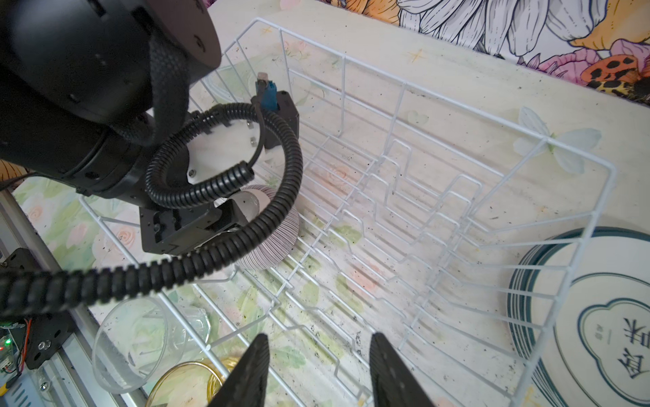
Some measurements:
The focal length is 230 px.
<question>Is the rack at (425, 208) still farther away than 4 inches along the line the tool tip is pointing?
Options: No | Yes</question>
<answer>Yes</answer>
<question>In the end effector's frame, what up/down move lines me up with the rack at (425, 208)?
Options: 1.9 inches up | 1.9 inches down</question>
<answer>1.9 inches down</answer>
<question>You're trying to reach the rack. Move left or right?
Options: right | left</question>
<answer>right</answer>
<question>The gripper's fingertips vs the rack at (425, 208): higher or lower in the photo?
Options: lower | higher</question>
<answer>lower</answer>
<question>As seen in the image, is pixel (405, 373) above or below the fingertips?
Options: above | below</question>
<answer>below</answer>
